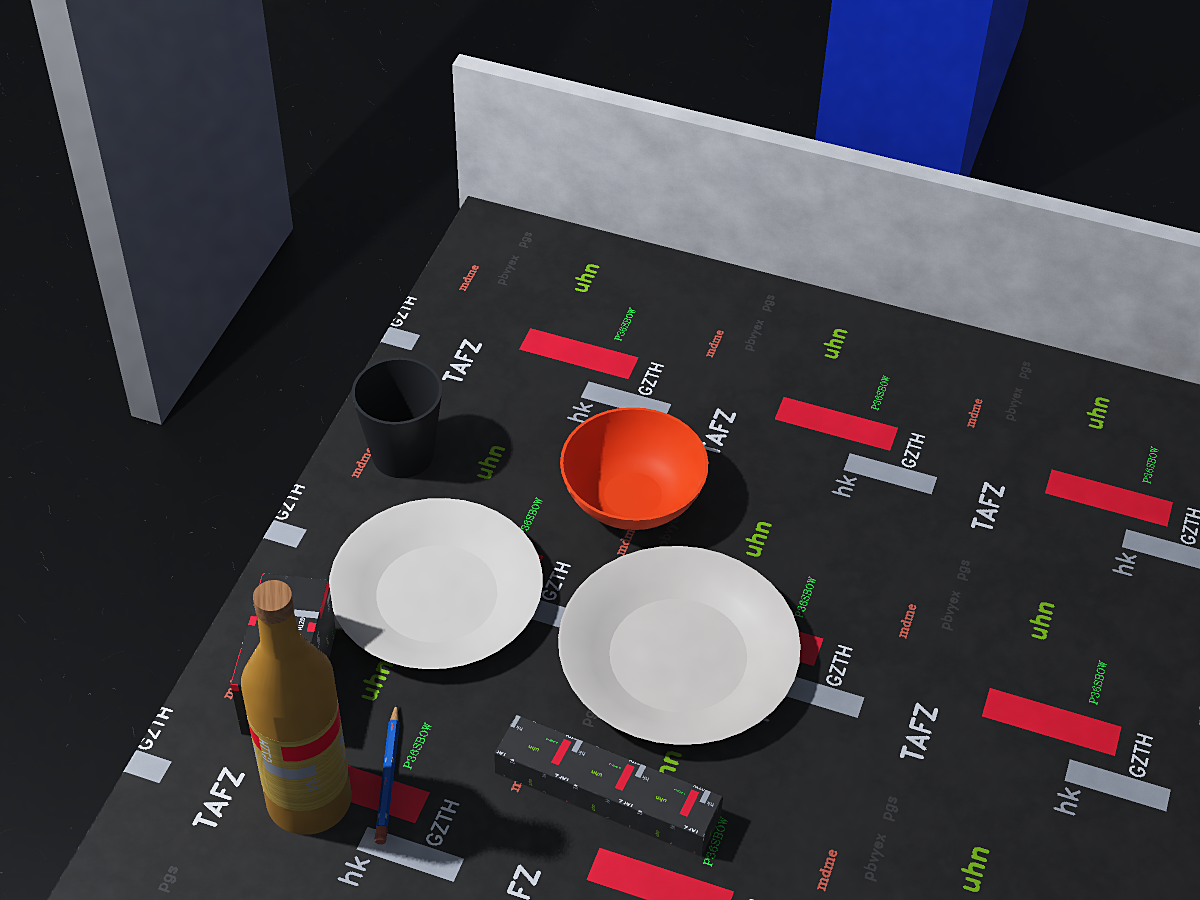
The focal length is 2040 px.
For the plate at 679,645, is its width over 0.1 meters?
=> Yes.
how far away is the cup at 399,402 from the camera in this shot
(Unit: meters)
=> 2.07
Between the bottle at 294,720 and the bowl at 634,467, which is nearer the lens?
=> bottle
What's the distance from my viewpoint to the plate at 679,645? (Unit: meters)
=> 1.93
